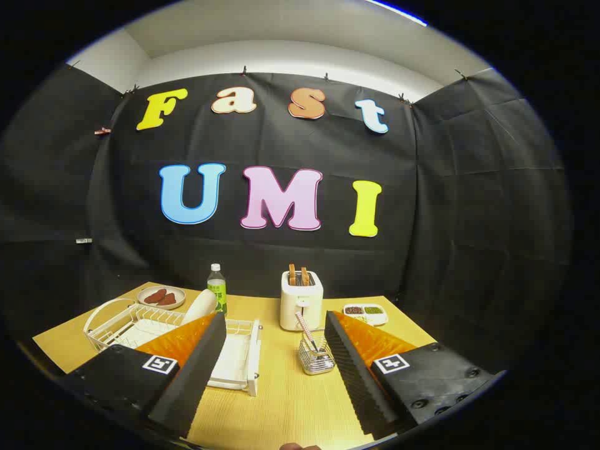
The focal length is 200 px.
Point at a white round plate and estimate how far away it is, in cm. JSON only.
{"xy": [153, 289], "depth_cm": 71.7}
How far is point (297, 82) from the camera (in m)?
0.82
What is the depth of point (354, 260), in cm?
92.1
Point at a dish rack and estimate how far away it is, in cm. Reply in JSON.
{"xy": [142, 322], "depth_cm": 47.1}
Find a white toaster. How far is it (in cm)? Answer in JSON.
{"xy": [300, 297], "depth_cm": 53.4}
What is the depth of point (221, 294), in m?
0.61
